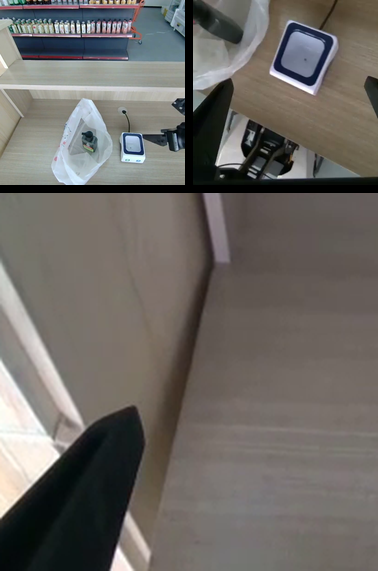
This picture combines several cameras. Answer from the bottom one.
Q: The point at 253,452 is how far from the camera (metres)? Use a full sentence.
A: Relative to the camera, the point at 253,452 sits at a depth of 0.472m.
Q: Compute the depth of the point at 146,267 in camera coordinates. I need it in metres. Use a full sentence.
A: Looking through the camera, the point at 146,267 is about 0.471m away.
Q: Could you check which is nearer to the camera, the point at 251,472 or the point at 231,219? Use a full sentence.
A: Between the point at 231,219 and the point at 251,472, the nearer to the camera turns out to be the point at 251,472.
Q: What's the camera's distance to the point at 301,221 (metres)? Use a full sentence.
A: The distance between the lens and the point at 301,221 is 0.647m.
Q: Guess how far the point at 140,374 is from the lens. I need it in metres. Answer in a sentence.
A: The distance from the camera to the point at 140,374 comes out to 0.475m.
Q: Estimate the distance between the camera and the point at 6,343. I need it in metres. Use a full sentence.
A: Seen from the camera, the point at 6,343 lies at a depth of 0.327m.
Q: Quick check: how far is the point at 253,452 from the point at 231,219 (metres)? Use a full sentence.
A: The distance separating the point at 253,452 and the point at 231,219 is roughly 0.250m.
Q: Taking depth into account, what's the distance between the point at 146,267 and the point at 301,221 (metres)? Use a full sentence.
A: The estimated distance from the point at 301,221 to the point at 146,267 is 0.243m.
